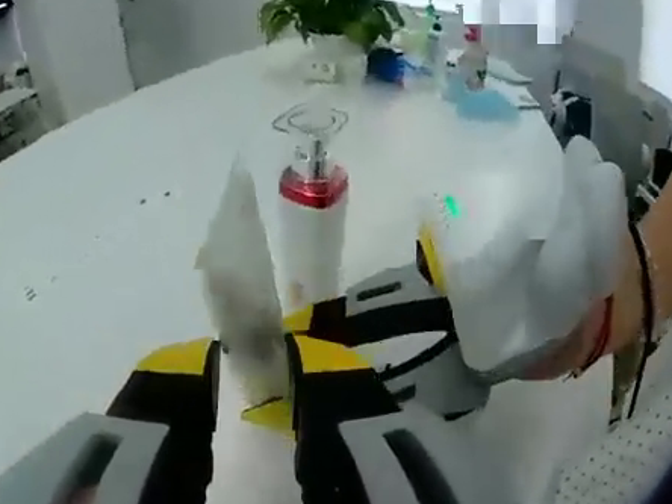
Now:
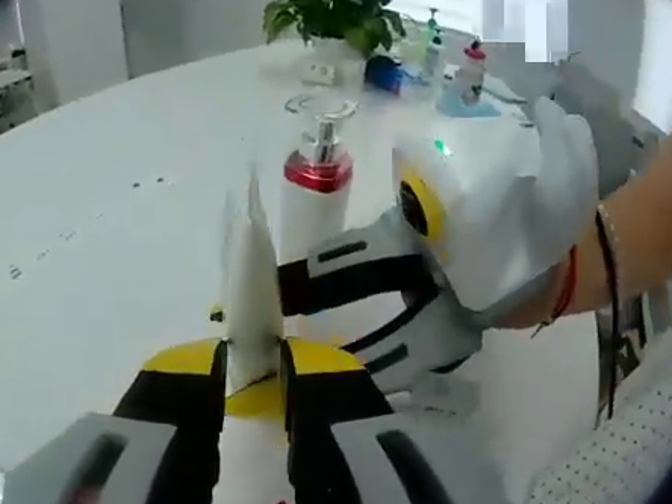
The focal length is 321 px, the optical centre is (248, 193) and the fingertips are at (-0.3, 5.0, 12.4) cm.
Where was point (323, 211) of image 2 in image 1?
[320, 226]
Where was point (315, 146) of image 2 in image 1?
[307, 162]
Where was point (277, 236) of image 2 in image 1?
[276, 250]
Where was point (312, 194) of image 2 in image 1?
[308, 210]
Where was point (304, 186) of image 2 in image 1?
[300, 203]
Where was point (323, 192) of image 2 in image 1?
[318, 208]
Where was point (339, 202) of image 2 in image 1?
[336, 217]
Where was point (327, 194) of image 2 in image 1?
[322, 210]
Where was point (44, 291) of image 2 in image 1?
[57, 311]
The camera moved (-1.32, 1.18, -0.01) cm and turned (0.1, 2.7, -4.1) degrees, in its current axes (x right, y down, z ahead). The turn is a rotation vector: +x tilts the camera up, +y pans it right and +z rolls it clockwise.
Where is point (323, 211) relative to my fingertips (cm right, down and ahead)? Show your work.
In image 1: (320, 226)
Lens distortion: small
With the camera's turn undone = (320, 226) rotated by (-0.1, -2.7, 4.1) degrees = (302, 231)
Parallax in x = 302 − 323 = -21 px
Pixels from centre = 302 − 248 = 54 px
Depth = (focal length × move right − pixels from centre × move ahead) / parallax = (321 × (-1.32) − 54 × (-0.01)) / (-21) = (-423.72 − (-0.54)) / (-21) = -423.18 / (-21) = 20.2 cm
Right of the camera = (x − centre x) × depth / focal length = (323 − 248) × 20.2 / 321 = 4.7 cm
Down from the camera = (y − centre y) × depth / focal length = (211 − 193) × 20.2 / 321 = 1.1 cm
From the fingertips = (right, down, depth) − fingertips = (4.7, 1.1, 20.2) − (-0.3, 5.0, 12.4) = (5.0, -3.9, 7.8) cm
Between the fingers? no
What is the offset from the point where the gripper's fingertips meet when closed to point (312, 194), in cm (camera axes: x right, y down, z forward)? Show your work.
In image 1: (308, 210)
Lens distortion: small
With the camera's turn undone = (308, 210) rotated by (-0.1, -2.7, 4.1) degrees = (291, 214)
Parallax in x = 291 − 312 = -21 px
Pixels from centre = 291 − 248 = 43 px
Depth = (focal length × move right − pixels from centre × move ahead) / parallax = (321 × (-1.32) − 43 × (-0.01)) / (-21) = (-423.72 − (-0.43)) / (-21) = -423.29 / (-21) = 20.2 cm
Right of the camera = (x − centre x) × depth / focal length = (312 − 248) × 20.2 / 321 = 4.0 cm
Down from the camera = (y − centre y) × depth / focal length = (194 − 193) × 20.2 / 321 = 0.1 cm
From the fingertips = (right, down, depth) − fingertips = (4.0, 0.1, 20.2) − (-0.3, 5.0, 12.4) = (4.3, -4.9, 7.8) cm
Between the fingers? no
